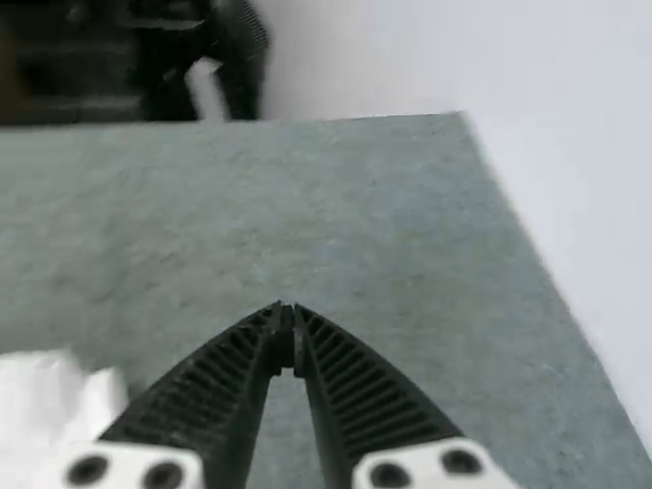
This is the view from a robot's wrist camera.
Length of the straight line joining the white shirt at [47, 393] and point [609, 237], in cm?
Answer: 42.3 centimeters
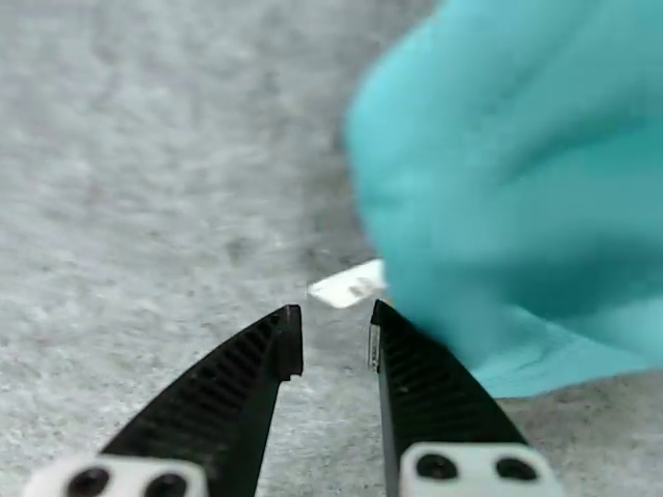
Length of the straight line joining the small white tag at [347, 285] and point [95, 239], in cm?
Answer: 6.9 centimeters
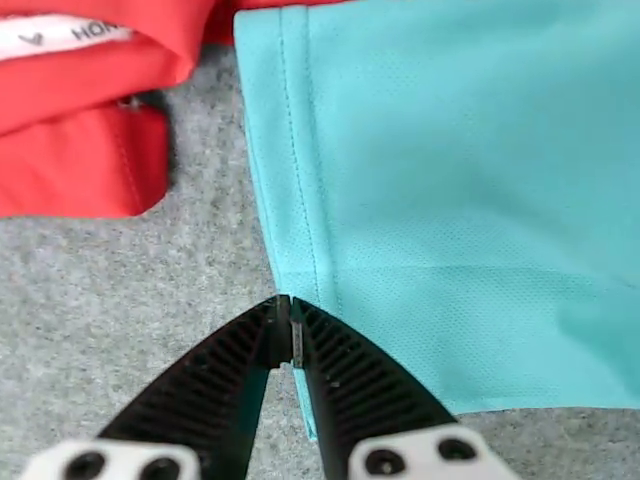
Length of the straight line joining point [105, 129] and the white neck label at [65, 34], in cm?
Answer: 2.6 centimeters
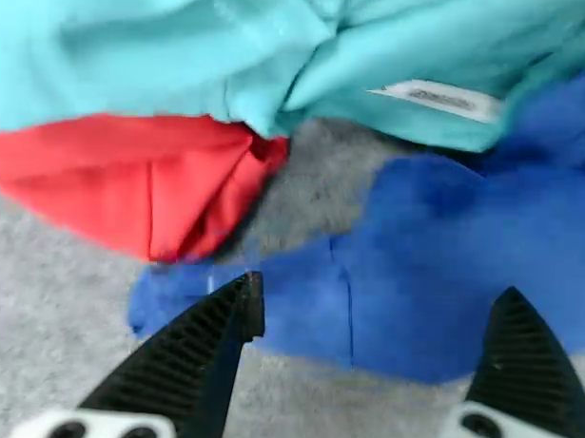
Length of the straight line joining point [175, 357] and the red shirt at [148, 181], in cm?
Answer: 10.8 centimeters
